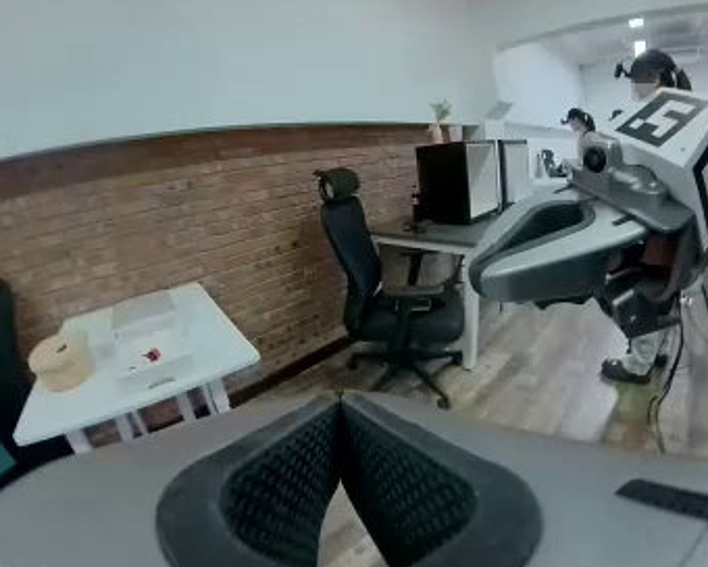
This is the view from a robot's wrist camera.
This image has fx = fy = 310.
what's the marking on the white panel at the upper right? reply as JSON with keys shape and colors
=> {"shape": "square block marker, like a fiducial tag", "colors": ["black", "white"]}
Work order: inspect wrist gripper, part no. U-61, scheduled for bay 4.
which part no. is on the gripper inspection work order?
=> The part number is U-61.
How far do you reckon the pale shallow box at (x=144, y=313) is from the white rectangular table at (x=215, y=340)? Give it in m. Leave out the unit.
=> 0.25
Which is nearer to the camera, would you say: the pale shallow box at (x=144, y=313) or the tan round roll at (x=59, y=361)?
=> tan round roll
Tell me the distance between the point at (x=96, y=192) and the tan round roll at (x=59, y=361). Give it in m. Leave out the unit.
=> 0.81
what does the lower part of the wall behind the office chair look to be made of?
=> brick
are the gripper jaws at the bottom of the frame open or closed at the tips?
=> closed, tips touching
